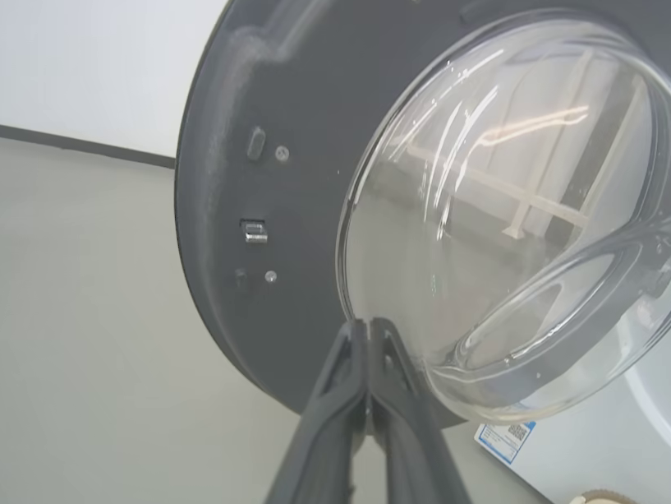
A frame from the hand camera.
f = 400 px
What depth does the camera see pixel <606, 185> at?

Somewhere near 20.0cm.

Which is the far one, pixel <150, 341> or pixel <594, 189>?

Pixel <150, 341> is farther.

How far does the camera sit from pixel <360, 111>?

Pixel <360, 111> sits about 18.3cm away.

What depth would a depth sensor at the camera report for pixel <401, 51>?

Depth: 17.7cm.

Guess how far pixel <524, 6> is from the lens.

Maybe 18.3cm.

